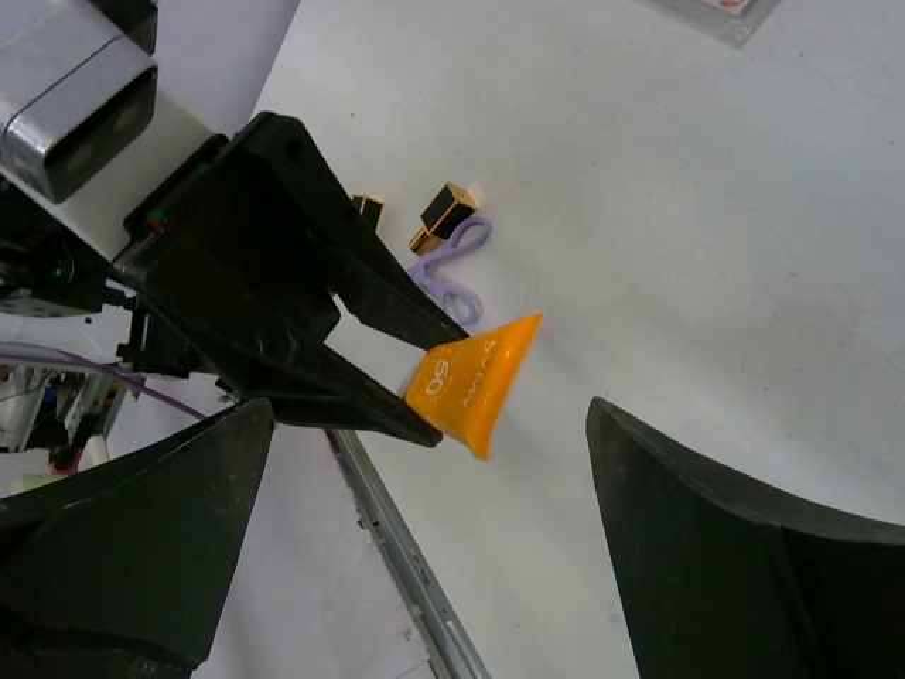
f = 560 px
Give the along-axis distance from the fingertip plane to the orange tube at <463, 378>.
About 2.2 centimeters along the axis.
